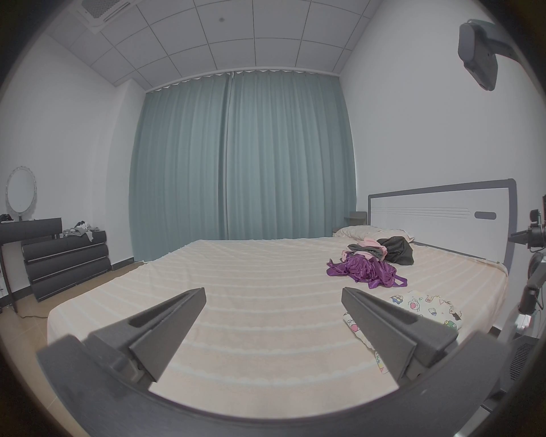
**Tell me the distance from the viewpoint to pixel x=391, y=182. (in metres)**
Depth: 1.176 metres.

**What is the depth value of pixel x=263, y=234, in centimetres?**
The depth is 177.7 centimetres.

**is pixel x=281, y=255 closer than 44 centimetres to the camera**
No.

